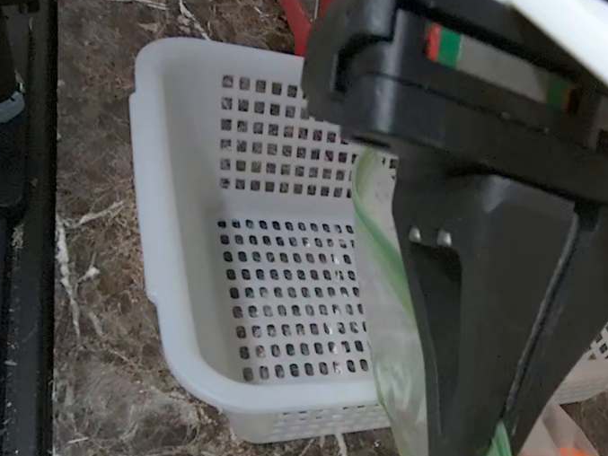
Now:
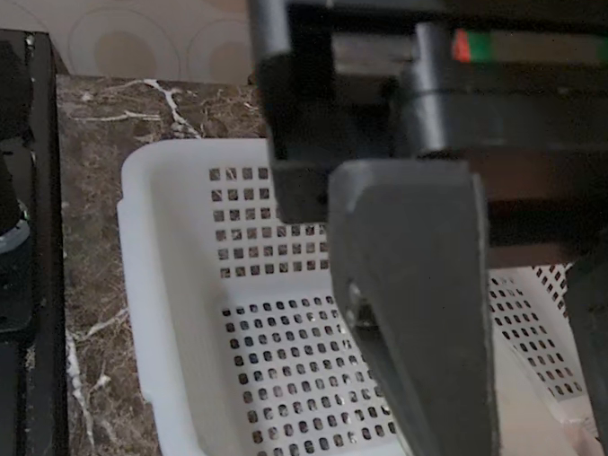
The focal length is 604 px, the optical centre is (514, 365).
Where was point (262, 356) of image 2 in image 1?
[254, 274]
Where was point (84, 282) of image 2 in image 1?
[78, 168]
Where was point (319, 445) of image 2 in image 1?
[304, 370]
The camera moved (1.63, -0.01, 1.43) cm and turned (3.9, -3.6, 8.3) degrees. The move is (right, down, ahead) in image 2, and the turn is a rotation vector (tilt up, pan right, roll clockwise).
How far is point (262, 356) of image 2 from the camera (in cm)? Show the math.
In image 1: (254, 274)
Lens distortion: small
Corrected for the turn = (254, 274) rotated by (-3.9, 3.6, -8.3) degrees = (292, 352)
Parallax in x = 292 − 262 = 30 px
Pixels from centre = 292 − 514 = -222 px
Depth = (focal length × move right − pixels from centre × move ahead) / parallax = (604 × 1.63 − (-222) × 1.43) / 30 = (984.52 − (-317.46)) / 30 = 1301.98 / 30 = 43.4 cm
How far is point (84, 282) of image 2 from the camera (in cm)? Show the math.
In image 1: (78, 168)
Lens distortion: small, but non-square pixels can throw off triangulation
Depth ≈ 43.6 cm
